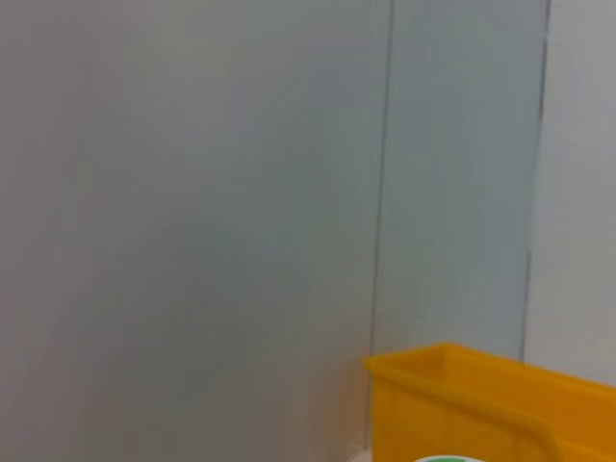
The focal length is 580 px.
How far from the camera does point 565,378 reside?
563 mm

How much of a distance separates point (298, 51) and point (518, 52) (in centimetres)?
45.8

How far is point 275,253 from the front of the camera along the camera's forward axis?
20.87 inches

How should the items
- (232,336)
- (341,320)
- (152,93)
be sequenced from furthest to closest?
(341,320) > (232,336) > (152,93)

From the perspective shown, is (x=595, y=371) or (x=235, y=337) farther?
(x=595, y=371)

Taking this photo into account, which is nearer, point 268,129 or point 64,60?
point 64,60

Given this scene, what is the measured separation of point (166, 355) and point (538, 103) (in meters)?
0.725

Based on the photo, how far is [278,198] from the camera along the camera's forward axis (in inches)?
20.76

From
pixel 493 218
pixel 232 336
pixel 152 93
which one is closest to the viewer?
pixel 152 93

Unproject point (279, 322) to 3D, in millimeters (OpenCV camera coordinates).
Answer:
(-20, 83, 542)

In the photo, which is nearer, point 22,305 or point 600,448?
point 22,305

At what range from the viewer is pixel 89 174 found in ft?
1.319

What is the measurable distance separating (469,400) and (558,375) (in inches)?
5.20

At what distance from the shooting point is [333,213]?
58.3 cm

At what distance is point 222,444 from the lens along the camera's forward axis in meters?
0.506

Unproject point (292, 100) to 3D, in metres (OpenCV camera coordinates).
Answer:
(-0.009, -0.120, 0.530)

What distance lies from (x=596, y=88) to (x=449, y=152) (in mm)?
312

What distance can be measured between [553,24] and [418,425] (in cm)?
68.6

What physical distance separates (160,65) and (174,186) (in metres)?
0.089

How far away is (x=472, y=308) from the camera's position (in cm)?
81.4

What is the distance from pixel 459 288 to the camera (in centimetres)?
78.3

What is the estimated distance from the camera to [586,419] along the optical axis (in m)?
0.544

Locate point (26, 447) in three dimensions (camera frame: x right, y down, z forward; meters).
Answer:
(-0.181, 0.141, 0.389)
